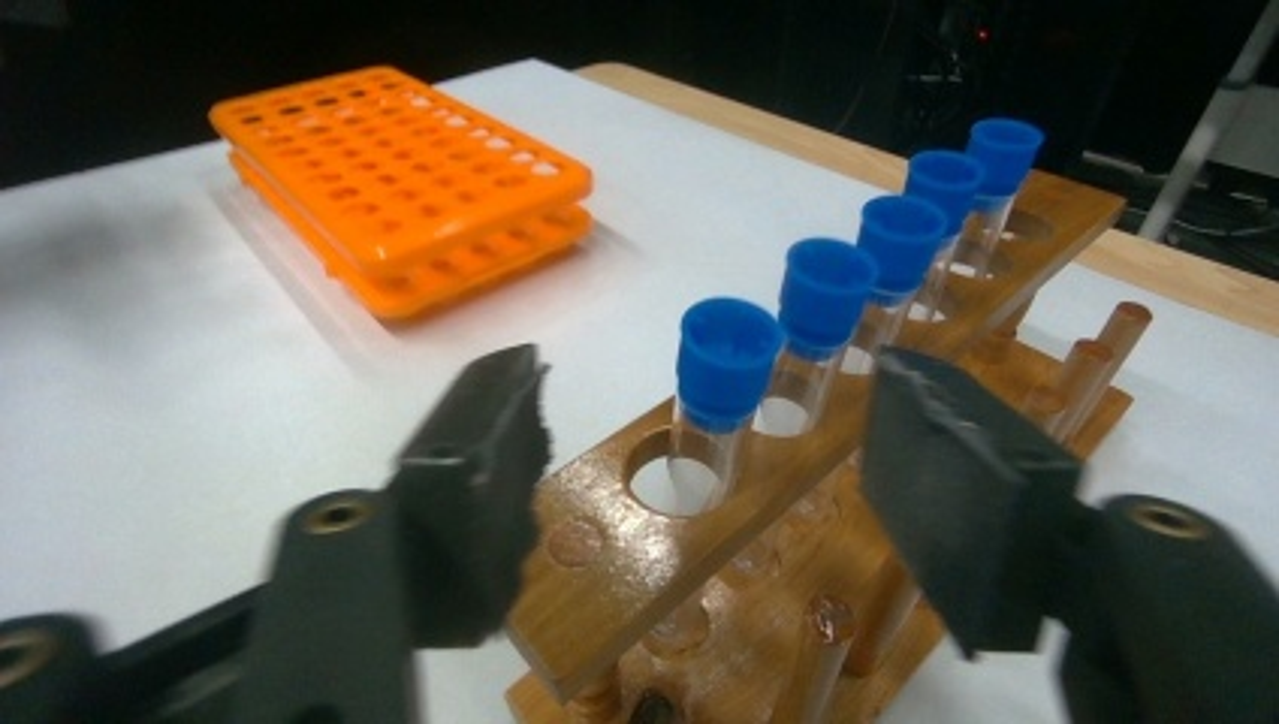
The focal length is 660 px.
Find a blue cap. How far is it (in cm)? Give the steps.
Location: (731, 333)
Endpoints: (718, 431), (735, 299)
Apparent size = √((735 - 718)² + (431 - 299)²) = 133 px
Actual size ≈ 2.2 cm
Depth = focal length × actual size / apparent size = 660 × 2.2 / 133 = 10.9 cm
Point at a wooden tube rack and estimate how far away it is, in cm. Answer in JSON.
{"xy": [622, 559], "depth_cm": 11.8}
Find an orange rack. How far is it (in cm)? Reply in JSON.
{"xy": [429, 200], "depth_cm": 31.1}
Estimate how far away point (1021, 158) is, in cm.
15.8
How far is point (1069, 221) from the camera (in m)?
0.21
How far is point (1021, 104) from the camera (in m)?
1.71
